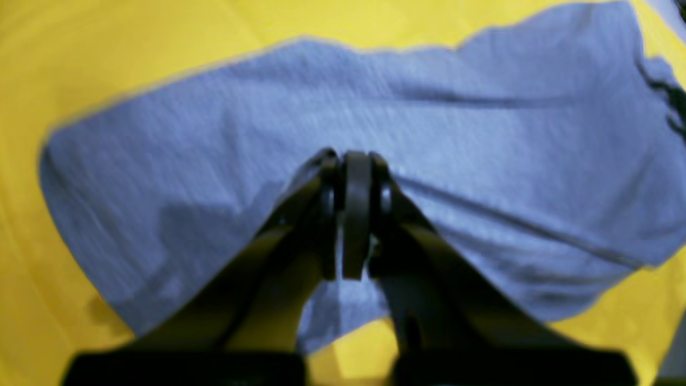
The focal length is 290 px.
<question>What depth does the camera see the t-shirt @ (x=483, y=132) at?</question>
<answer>26.6 cm</answer>
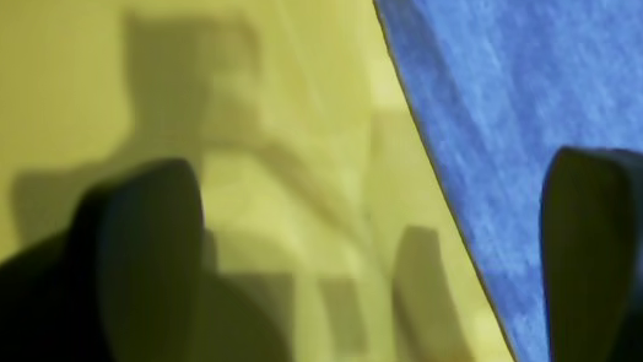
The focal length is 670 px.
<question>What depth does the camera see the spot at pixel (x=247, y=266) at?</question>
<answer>21.3 cm</answer>
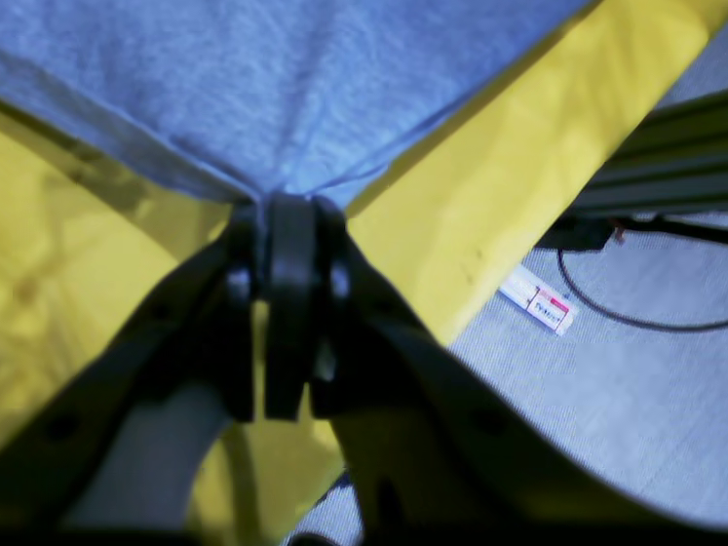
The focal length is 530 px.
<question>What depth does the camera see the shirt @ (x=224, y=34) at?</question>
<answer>22.7 cm</answer>
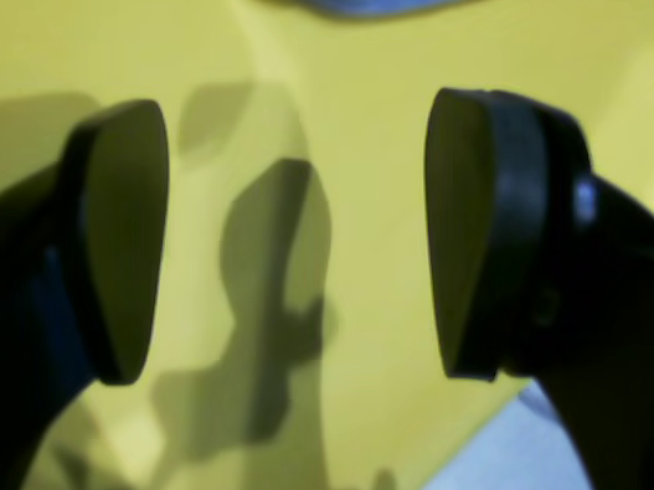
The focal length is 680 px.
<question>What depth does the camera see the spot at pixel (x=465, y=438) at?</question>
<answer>19.1 cm</answer>
